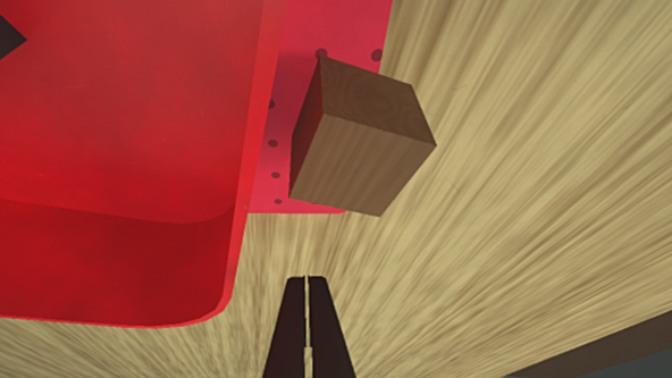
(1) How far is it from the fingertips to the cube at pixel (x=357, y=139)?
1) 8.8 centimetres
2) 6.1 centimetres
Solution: 2
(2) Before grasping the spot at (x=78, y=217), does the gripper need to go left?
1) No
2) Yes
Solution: 2
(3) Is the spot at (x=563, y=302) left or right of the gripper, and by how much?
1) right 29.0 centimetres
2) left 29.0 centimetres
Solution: 1
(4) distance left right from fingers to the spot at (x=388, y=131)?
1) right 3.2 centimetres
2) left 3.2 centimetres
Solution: 1
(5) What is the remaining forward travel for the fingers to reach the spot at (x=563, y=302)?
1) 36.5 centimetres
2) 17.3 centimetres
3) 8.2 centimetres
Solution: 3
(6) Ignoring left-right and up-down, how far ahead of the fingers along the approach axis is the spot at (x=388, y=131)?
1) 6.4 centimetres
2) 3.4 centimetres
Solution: 2
